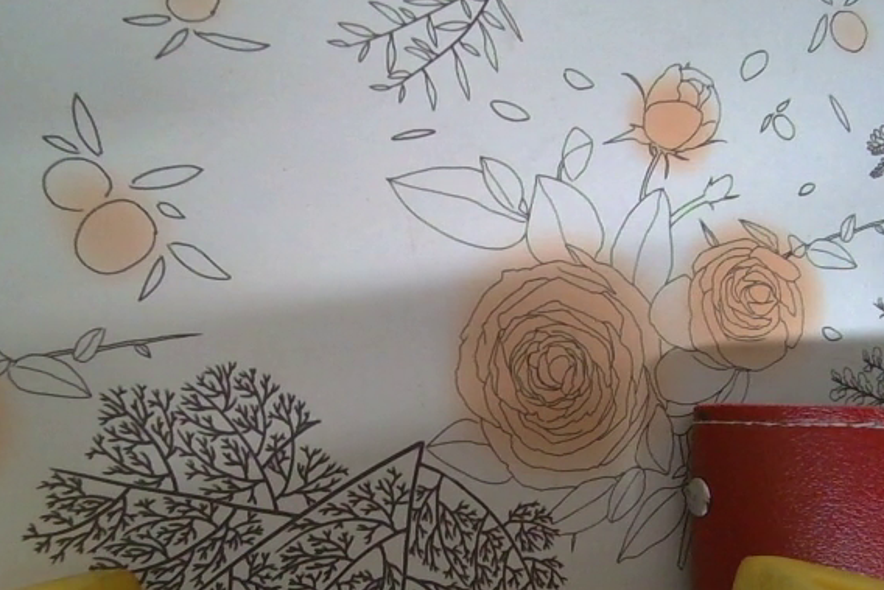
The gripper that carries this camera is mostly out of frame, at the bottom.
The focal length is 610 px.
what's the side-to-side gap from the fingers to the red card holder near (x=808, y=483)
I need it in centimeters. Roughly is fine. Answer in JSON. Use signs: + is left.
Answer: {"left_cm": -6}
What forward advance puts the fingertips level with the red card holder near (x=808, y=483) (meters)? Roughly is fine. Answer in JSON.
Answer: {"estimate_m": 0.01}
